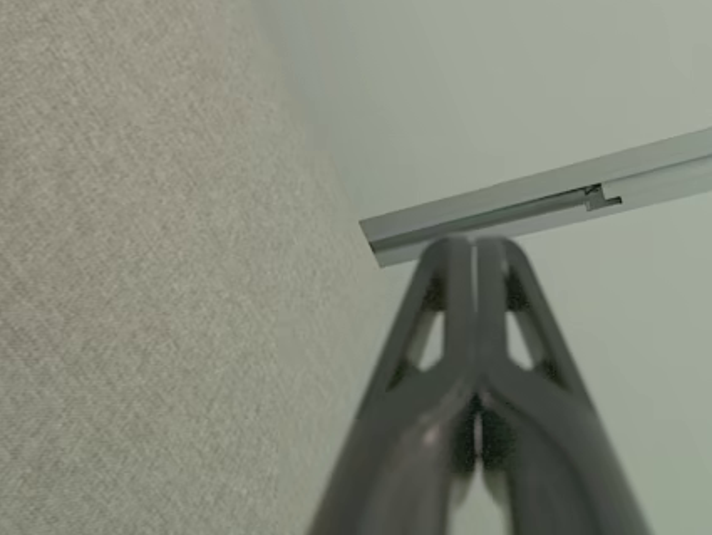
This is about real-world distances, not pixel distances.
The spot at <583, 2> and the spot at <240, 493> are 52.6 cm apart.
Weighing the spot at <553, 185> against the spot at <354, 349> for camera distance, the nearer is the spot at <354, 349>.
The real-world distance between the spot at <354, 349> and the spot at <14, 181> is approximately 20.5 cm.
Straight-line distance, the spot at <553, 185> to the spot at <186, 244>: 53.9 cm.
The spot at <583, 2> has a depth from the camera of 65.5 cm.
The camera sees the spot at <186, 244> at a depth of 28.9 cm.
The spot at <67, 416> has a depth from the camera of 22.2 cm.
